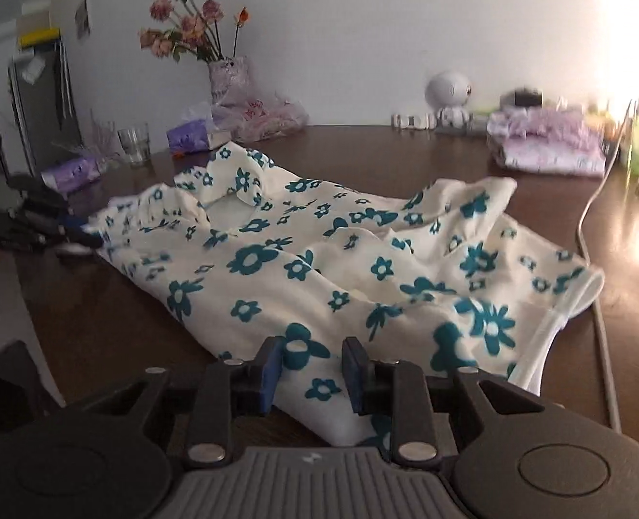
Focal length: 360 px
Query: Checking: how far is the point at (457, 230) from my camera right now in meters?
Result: 0.223 metres.
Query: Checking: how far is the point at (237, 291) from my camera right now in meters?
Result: 0.187 metres.
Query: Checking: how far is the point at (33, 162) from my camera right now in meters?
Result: 2.324 metres.
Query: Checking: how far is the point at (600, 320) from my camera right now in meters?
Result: 0.167 metres.
